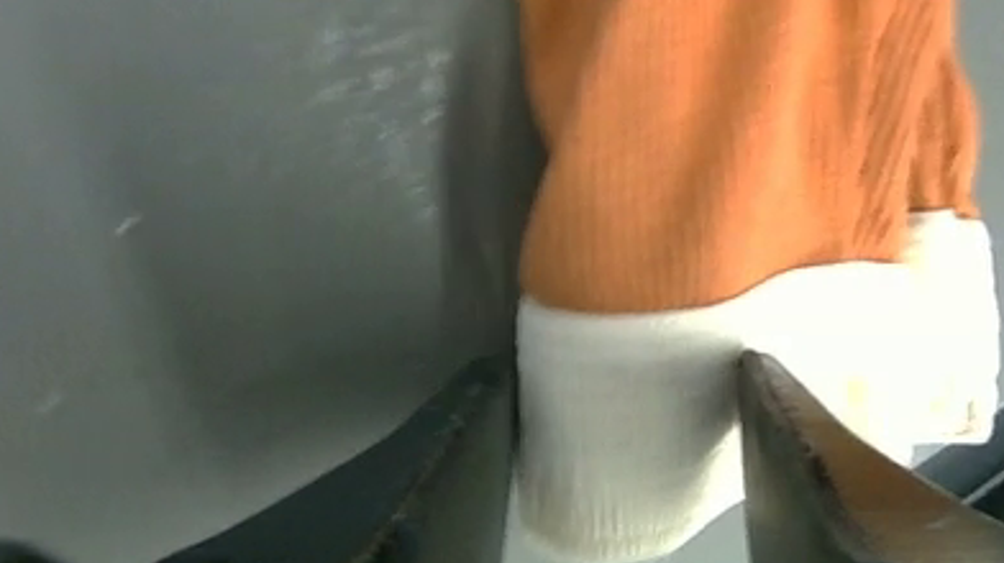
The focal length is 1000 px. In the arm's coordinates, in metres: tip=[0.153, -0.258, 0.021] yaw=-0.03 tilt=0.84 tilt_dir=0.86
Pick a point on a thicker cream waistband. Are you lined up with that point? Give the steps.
Thicker cream waistband: pixel (872, 339)
Going straight down, the gripper lands at: (621, 378)
Offset right in the image ~ 0.039 m
Offset up in the image ~ 0.002 m
Image right, in the arm's axes = (cos(yaw), sin(yaw)) = (cos(-0.03), sin(-0.03)) = (1.000, -0.030)
Image up, in the arm's axes = (-sin(yaw), cos(yaw)) = (0.030, 1.000)
Move = offset right * image right + offset up * image up = 0.039 * (1.000, -0.030) + 0.002 * (0.030, 1.000) = (0.039, 0.001) m
New position = tip + move = (0.153, -0.258) + (0.039, 0.001) = (0.192, -0.257) m
Distance to move = sqrt(0.039**2 + 0.001**2) = 0.039 m
Lined up (within 0.02 m)? 0.039 >= 0.02, so no
